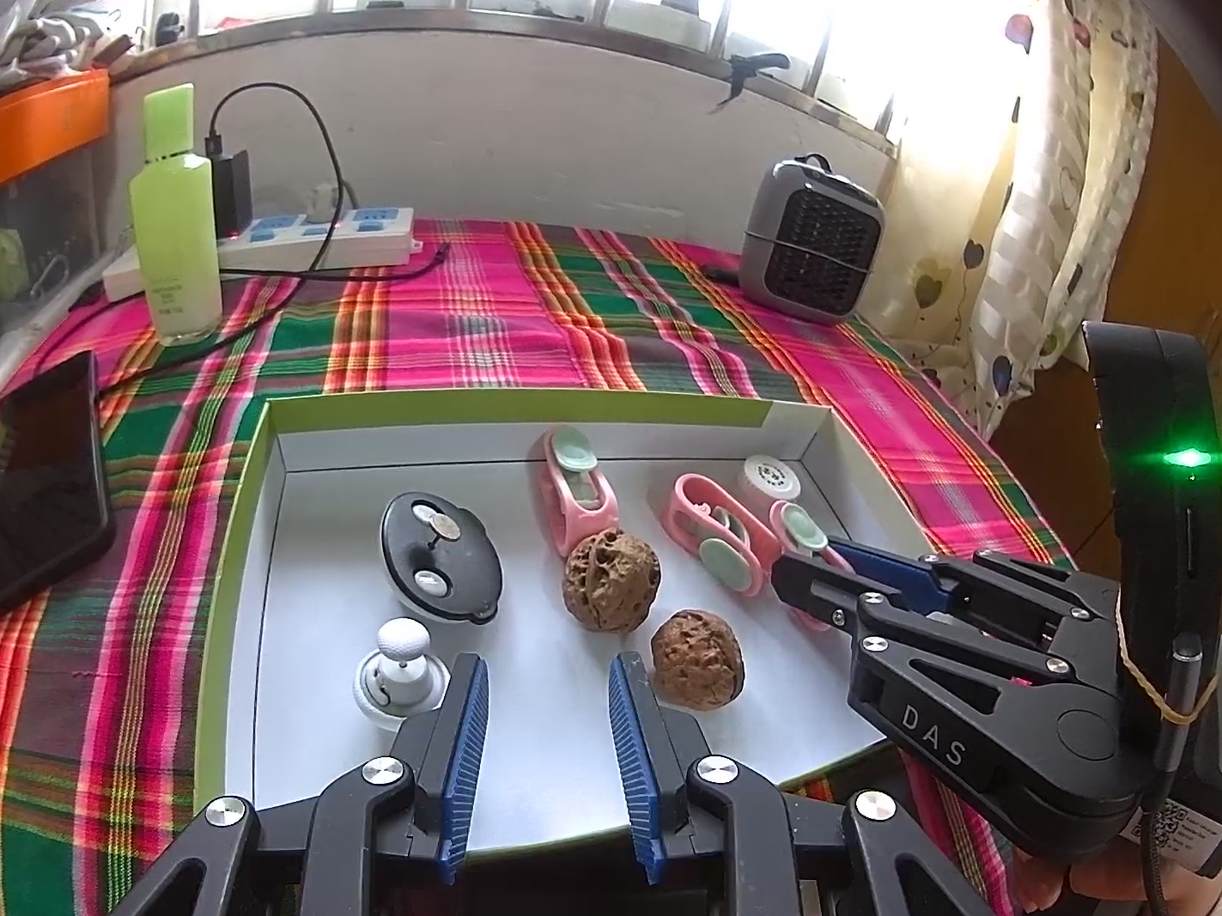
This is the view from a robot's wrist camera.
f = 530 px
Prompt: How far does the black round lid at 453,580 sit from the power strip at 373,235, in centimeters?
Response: Roughly 28.8 cm.

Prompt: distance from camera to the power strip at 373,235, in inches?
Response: 12.3 in or so.

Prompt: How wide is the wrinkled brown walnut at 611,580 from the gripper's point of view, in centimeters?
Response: Around 2.8 cm, I'd say.

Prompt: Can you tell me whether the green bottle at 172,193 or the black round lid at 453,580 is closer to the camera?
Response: It looks like the black round lid is nearer.

